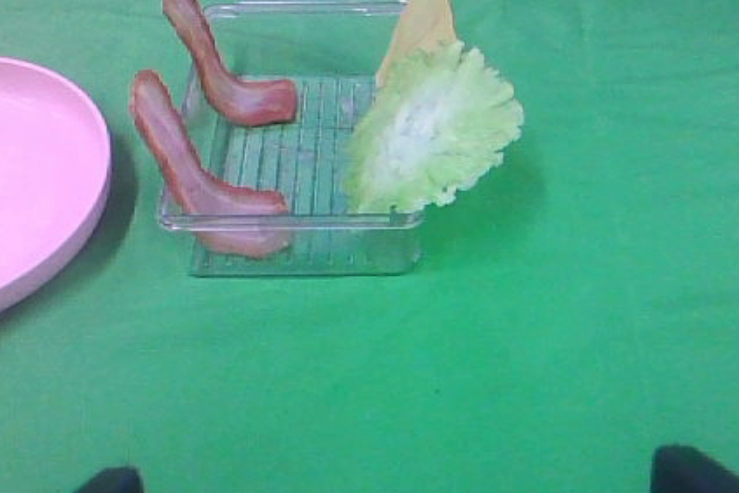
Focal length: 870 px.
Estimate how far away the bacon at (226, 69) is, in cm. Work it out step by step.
Real size: about 9.5 cm
Endpoints: (163, 9), (280, 121)
Apparent size = sqrt((280 - 163)^2 + (121 - 9)^2) = 162 px
Depth = focal length * real size / apparent size = 870 * 9.5 / 162 = 51.0 cm
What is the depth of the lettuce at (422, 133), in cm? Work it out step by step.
Real size: about 10.1 cm
Endpoints: (347, 194), (497, 73)
Apparent size = sqrt((497 - 347)^2 + (194 - 73)^2) = 193 px
Depth = focal length * real size / apparent size = 870 * 10.1 / 193 = 45.5 cm
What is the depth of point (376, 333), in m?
0.434
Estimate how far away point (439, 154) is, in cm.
43.9
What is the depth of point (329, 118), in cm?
54.1
